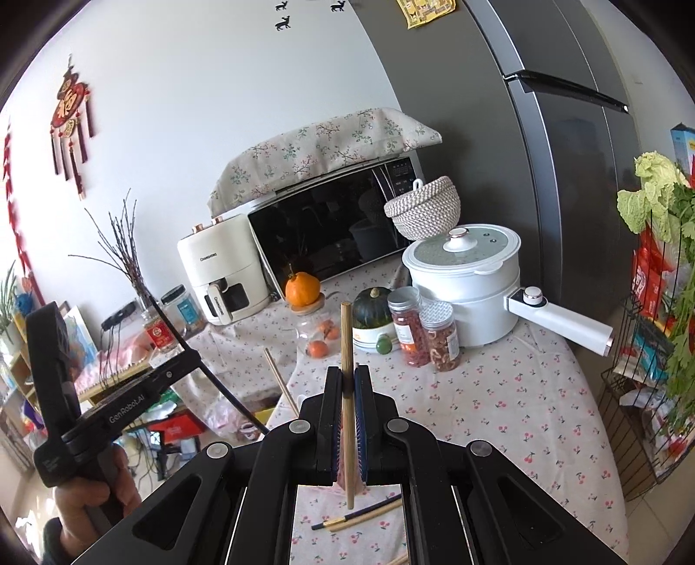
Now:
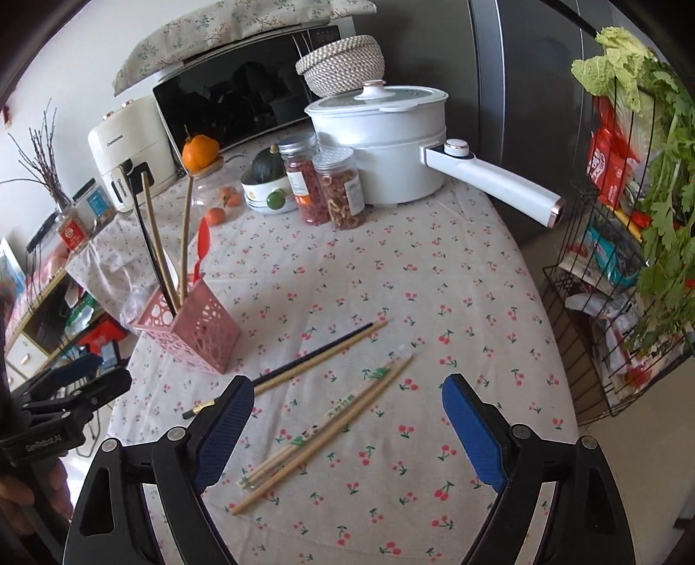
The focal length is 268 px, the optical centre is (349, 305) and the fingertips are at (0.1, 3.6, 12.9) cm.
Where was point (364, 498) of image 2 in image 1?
out of view
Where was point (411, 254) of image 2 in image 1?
[500, 392]
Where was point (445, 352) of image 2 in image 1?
[529, 469]
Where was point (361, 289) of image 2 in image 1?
[464, 426]
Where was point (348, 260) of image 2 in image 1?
[450, 401]
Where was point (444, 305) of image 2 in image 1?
[527, 433]
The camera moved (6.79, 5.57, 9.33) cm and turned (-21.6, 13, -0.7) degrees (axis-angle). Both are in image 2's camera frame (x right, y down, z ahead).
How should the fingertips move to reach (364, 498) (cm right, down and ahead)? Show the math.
Same point in image 1: out of view, so can't triangulate
Estimated depth ~ 17.9 cm
Right of the camera ~ 1.2 cm
Down from the camera ~ 15.9 cm
Offset = (right, down, depth) - fingertips = (1.2, 15.9, 17.9) - (0.1, 3.6, 12.9) = (1.1, 12.3, 5.0) cm
Would closing now pinch that exact spot? no
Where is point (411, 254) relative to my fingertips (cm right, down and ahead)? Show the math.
Same point in image 1: (500, 392)
Lens distortion: too large to triangulate
Estimated depth ~ 34.3 cm
Right of the camera ~ 8.1 cm
Down from the camera ~ -6.8 cm
Offset = (right, down, depth) - fingertips = (8.1, -6.8, 34.3) - (0.1, 3.6, 12.9) = (8.0, -10.4, 21.4) cm
Would closing now pinch that exact spot? no
